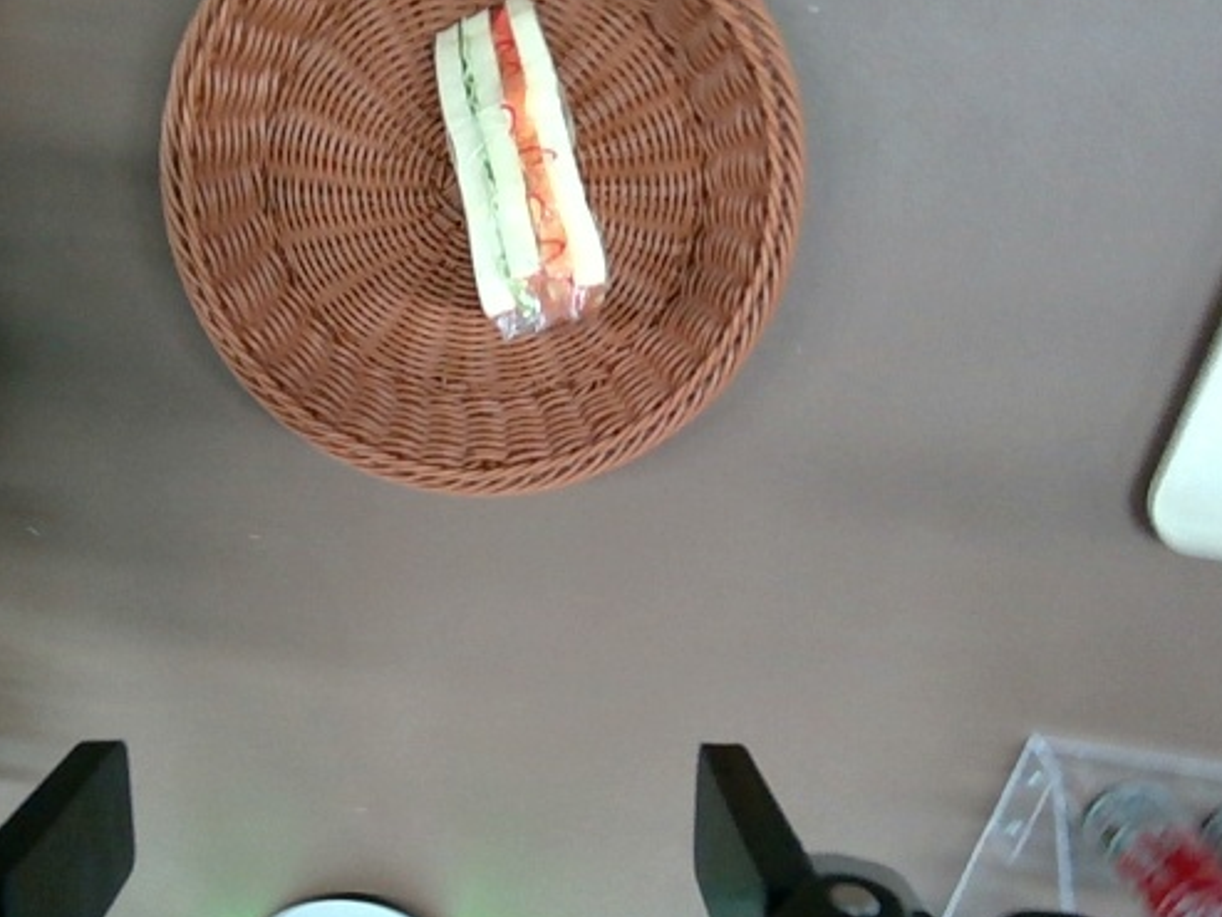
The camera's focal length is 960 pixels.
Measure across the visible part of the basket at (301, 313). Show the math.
True span ≈ 29.3 cm
Opposite edges: (162, 168), (801, 168)
Span in the image = 801 - 162 = 639 px
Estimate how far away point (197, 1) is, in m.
0.464
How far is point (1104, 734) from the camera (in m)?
0.600
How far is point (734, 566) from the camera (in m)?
0.567
